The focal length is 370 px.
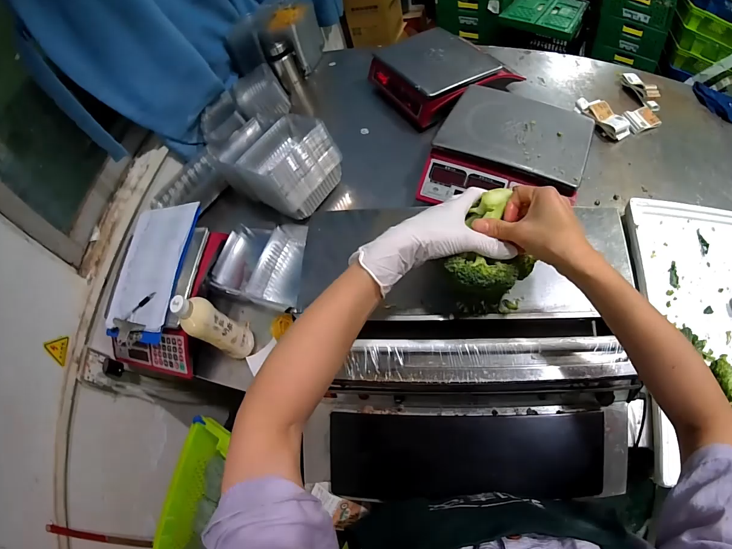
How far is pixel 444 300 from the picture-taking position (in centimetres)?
48.7

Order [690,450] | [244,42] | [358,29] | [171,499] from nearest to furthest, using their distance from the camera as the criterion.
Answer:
1. [690,450]
2. [171,499]
3. [244,42]
4. [358,29]

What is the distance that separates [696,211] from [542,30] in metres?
1.358

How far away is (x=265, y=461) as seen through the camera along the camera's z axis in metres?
0.265

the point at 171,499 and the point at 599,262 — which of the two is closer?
the point at 599,262

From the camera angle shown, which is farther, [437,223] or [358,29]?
[358,29]

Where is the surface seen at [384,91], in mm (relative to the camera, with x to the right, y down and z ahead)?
(29, -491, 916)

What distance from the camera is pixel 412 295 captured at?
19.89 inches

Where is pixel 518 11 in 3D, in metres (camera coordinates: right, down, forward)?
(0.678, -1.366, 1.430)

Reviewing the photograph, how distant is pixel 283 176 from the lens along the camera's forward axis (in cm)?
67.9

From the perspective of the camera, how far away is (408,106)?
83.8 cm

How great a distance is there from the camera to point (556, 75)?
843mm

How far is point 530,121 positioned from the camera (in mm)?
648

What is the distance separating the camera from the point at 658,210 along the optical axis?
22.10 inches

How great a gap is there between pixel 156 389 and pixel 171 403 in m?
0.083

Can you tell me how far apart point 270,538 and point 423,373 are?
29.1 centimetres

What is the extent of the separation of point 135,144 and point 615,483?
4.278ft

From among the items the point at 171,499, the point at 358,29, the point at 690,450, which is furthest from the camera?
the point at 358,29

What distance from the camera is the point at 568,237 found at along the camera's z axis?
0.298 meters

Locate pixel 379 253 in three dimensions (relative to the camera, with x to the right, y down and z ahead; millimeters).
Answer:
(12, -19, 340)

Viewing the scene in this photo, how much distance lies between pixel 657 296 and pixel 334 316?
0.565m

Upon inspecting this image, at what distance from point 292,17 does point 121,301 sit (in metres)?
0.866
